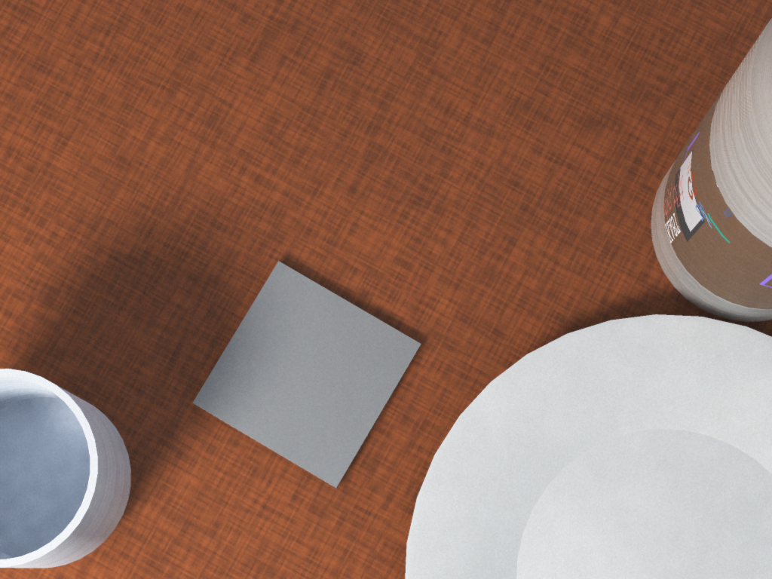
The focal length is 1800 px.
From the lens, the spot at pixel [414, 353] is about 81 centimetres away.
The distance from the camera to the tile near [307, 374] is 80 centimetres.
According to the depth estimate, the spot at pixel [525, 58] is 83 centimetres from the camera.
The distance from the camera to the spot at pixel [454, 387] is 81 centimetres.
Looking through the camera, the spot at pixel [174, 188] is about 82 centimetres away.
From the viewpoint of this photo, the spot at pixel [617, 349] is 79 centimetres away.
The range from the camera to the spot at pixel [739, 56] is 83 centimetres.
